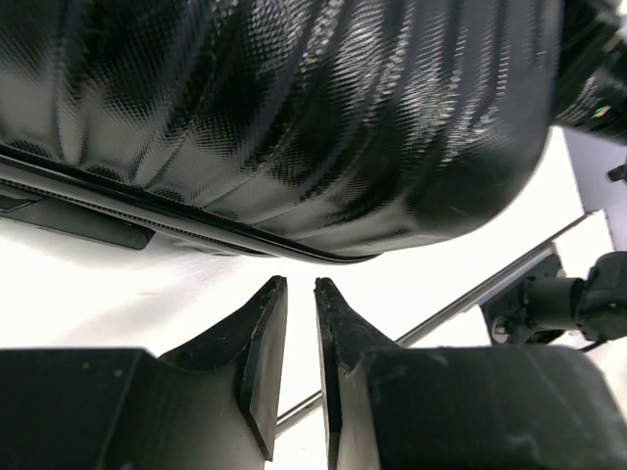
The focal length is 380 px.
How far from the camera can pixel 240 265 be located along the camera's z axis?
0.292 metres

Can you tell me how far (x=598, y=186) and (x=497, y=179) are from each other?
68.0 centimetres

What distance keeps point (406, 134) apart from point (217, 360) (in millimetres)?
68

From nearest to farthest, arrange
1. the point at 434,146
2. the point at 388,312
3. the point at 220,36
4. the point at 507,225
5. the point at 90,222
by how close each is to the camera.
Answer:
the point at 220,36
the point at 434,146
the point at 90,222
the point at 388,312
the point at 507,225

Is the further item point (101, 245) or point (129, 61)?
point (101, 245)

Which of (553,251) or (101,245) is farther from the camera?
(553,251)

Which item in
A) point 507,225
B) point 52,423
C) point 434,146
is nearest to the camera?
point 52,423

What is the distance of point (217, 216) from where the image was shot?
132mm

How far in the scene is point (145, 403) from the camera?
0.110ft

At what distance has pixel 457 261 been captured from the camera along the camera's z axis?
0.434 m

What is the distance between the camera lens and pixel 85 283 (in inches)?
9.14

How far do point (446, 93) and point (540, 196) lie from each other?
56.5 centimetres

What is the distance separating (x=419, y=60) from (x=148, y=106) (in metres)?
0.062

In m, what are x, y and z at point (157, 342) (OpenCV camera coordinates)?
(-0.107, 0.066, 0.252)

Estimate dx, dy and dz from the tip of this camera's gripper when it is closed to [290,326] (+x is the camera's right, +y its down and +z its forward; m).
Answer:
(-0.013, 0.051, 0.158)

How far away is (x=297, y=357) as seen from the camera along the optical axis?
0.306 meters

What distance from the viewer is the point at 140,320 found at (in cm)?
24.8

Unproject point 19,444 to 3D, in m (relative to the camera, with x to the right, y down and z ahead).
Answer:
(-0.021, 0.014, 0.026)

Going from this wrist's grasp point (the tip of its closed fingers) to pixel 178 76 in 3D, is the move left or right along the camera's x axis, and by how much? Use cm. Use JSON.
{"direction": "left", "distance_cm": 2.2}

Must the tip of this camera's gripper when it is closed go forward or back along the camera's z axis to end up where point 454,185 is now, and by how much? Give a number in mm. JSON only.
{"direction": "back", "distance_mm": 46}

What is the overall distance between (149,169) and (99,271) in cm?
16.9

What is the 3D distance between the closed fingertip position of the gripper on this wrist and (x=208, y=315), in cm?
14.7

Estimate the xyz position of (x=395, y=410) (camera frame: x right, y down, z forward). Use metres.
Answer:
(0.006, 0.012, 0.027)

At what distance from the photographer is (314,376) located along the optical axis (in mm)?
313

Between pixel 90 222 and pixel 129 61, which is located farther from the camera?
pixel 90 222

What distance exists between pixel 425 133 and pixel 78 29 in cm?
7.7

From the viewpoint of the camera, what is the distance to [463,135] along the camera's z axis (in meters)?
0.097
